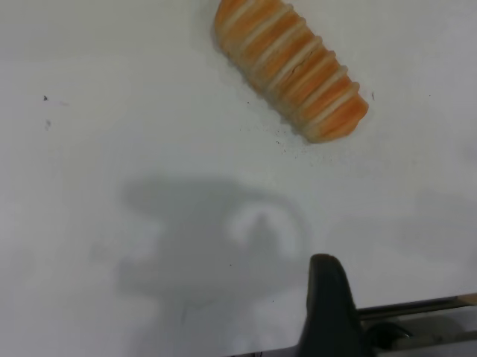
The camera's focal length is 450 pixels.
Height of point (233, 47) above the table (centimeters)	3
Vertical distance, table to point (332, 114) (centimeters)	4
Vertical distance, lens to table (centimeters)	38
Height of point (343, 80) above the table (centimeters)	4
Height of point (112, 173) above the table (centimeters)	0
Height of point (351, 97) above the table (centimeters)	4
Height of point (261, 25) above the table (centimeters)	4
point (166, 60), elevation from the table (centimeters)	0
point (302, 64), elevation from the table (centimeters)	4
